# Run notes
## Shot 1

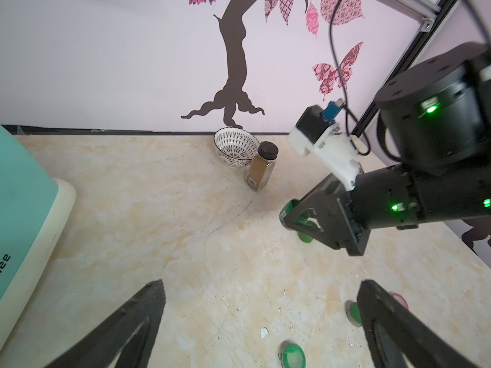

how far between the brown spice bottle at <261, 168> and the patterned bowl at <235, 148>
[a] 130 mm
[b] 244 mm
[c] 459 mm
[a]

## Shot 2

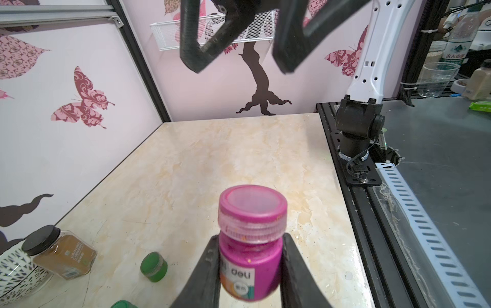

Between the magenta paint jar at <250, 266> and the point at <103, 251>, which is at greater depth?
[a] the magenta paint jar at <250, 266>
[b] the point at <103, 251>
[b]

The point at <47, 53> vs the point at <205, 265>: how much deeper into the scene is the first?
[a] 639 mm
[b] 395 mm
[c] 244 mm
[b]

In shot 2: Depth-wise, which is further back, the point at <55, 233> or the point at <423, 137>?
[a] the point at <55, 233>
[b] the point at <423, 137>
[b]

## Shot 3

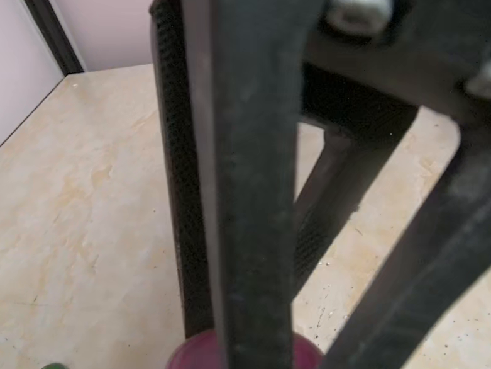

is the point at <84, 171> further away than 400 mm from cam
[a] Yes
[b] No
[a]

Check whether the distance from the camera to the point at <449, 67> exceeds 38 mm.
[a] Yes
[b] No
[a]

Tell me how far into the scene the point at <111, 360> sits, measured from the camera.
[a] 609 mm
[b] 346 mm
[b]

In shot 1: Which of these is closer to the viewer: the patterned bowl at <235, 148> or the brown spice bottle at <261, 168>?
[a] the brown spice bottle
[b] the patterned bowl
[a]

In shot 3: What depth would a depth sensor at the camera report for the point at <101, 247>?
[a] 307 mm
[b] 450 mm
[b]

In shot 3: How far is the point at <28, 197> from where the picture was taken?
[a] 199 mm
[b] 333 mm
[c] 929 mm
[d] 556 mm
[d]

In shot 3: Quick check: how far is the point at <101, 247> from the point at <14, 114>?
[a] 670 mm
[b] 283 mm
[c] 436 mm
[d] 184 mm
[c]

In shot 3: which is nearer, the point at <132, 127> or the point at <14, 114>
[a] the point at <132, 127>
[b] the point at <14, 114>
[a]

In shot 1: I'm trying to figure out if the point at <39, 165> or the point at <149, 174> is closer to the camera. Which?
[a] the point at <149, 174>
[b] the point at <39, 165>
[b]

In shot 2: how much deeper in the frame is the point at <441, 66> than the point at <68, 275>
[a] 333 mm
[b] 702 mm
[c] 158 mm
[a]

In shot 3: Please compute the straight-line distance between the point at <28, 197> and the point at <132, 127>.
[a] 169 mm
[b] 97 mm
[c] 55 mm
[a]

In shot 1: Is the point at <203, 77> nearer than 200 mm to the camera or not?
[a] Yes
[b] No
[b]

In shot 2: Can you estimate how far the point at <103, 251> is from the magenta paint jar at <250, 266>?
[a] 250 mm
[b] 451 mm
[b]

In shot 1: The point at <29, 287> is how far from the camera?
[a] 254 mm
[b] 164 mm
[a]

